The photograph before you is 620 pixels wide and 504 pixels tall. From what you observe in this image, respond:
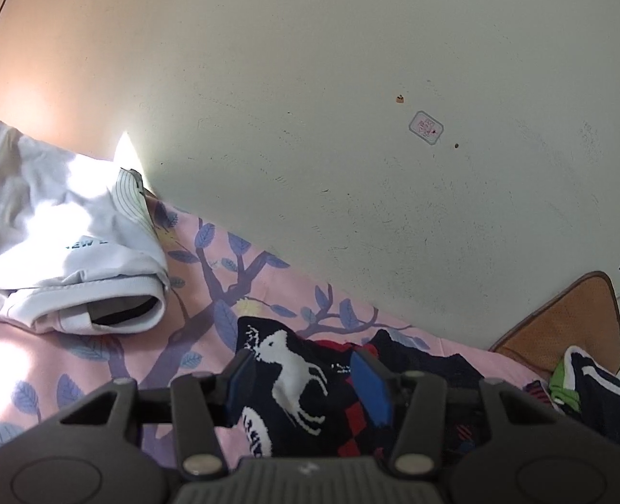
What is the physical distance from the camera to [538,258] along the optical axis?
409 millimetres

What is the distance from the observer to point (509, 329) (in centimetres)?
46.4

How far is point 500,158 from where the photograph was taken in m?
0.351

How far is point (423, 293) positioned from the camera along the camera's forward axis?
43.0cm

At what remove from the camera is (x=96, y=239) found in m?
0.229

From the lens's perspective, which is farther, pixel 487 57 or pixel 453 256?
pixel 453 256

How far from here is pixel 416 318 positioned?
0.446 meters

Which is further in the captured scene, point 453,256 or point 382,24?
point 453,256

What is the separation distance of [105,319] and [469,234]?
1.249 ft

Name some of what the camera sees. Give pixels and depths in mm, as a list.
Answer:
- black-green-white garment (588, 386): 382 mm
- pink leaf-print bedsheet (59, 367): 160 mm
- brown cushion (578, 322): 443 mm
- crumpled white T-shirt (34, 242): 199 mm

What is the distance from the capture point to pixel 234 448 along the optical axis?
182 mm

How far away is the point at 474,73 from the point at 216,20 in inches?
10.35

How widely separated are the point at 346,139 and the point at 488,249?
0.223m

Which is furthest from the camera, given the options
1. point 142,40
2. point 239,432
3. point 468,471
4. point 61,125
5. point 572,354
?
point 572,354

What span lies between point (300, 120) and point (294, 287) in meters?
0.171

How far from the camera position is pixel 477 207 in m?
0.378

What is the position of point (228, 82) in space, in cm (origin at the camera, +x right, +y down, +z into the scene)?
(-7.9, -16.5, 31.3)

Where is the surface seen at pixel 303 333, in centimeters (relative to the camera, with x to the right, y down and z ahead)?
(-0.6, 7.4, 31.8)
